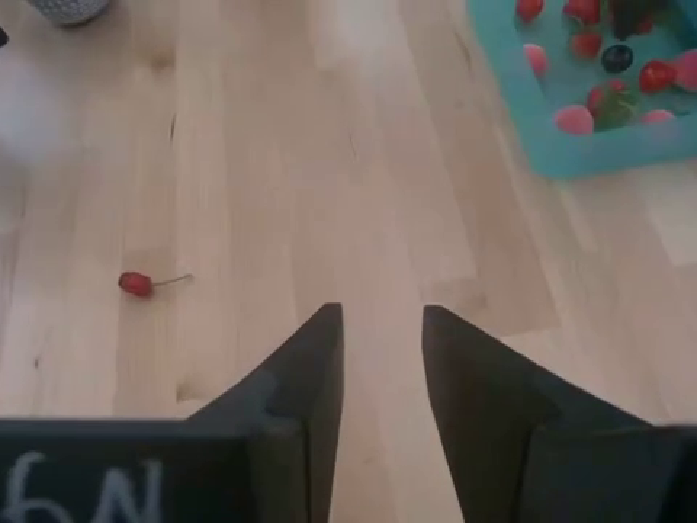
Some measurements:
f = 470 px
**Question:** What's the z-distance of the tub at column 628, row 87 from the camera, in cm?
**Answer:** 41.6 cm

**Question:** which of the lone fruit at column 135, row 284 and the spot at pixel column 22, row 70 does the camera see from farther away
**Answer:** the spot at pixel column 22, row 70

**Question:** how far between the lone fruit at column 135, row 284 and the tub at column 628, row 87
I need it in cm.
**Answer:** 44.5 cm

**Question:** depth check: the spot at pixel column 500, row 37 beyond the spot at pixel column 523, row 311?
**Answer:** yep

